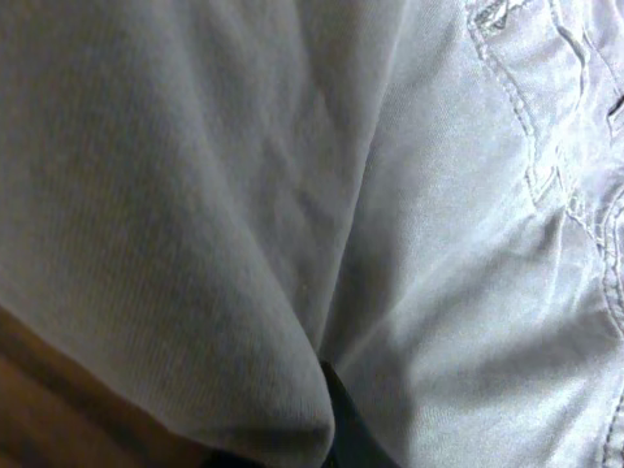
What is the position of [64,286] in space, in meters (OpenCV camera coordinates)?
(-0.046, 0.010, 0.076)

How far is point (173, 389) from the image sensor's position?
81 mm

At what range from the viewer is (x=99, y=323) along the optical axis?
0.257 ft

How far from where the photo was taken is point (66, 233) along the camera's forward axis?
7.4 cm

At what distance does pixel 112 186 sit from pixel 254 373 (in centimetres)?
4.4

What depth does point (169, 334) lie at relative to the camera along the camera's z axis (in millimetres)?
80

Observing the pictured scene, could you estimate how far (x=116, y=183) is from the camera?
0.248ft

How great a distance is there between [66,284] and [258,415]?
0.042 m

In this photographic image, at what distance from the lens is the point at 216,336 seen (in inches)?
3.20

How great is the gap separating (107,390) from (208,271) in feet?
0.103

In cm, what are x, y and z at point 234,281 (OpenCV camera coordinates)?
(-1.6, 1.0, 8.5)

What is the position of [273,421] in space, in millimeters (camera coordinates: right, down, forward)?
(-7, 34, 75)

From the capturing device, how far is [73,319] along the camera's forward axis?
7.8 cm

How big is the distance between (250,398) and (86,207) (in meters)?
0.045

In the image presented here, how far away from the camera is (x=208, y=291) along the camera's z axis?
3.22 inches

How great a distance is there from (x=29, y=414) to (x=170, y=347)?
2.8 cm

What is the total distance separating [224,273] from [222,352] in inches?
0.60

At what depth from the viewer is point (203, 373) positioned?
80 millimetres
